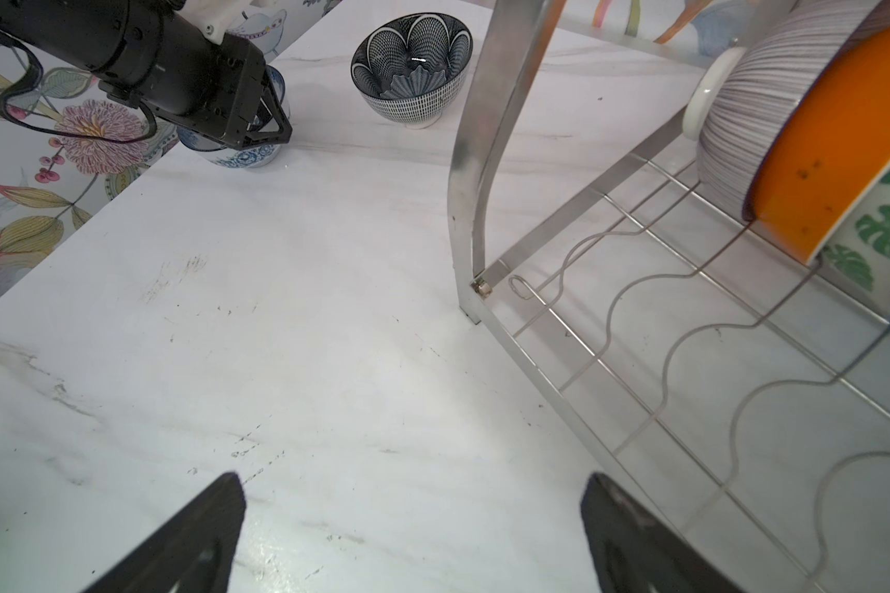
<question>how much distance between gripper fingers and the dish rack at column 480, row 161
A: 4.5 cm
B: 11.6 cm
C: 7.2 cm
D: 18.5 cm</question>
<answer>B</answer>
